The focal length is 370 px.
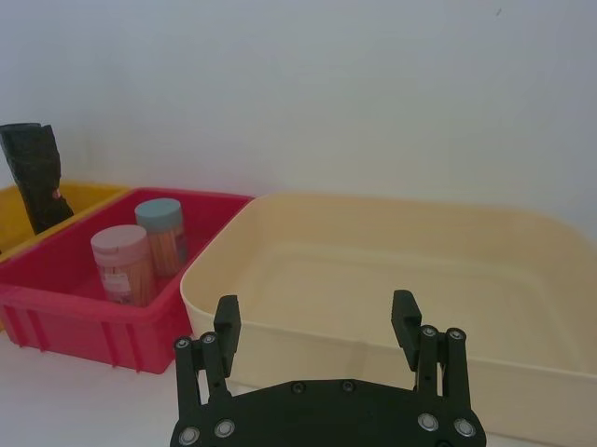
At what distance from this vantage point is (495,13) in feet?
1.186

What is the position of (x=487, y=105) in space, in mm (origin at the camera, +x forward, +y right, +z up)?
(398, 205, 128)

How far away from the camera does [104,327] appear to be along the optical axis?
0.285 metres

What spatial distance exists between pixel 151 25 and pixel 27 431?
0.426 meters

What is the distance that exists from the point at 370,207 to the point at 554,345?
23.2 cm

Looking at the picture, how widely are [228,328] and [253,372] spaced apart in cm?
13.3

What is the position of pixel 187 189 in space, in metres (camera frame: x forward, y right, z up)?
(0.519, -0.157, 0.047)

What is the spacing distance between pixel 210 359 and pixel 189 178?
0.408 m

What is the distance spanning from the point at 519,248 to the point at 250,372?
0.349 meters

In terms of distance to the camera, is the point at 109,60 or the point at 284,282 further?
the point at 109,60

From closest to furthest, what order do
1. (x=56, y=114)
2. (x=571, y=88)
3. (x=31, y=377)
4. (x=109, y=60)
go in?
1. (x=31, y=377)
2. (x=571, y=88)
3. (x=109, y=60)
4. (x=56, y=114)

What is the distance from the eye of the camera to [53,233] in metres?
0.389

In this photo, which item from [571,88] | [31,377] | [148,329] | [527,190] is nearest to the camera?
[148,329]

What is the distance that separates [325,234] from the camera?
48.2 centimetres

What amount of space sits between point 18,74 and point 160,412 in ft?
1.652

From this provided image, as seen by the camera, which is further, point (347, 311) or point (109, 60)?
point (109, 60)

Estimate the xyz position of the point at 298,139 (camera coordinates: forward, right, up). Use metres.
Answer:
(0.457, -0.001, 0.104)

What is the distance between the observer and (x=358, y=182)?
1.523ft

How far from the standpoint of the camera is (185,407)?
11.8 cm

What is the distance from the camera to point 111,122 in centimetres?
50.3

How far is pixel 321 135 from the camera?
449 millimetres

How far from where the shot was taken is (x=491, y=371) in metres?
0.219
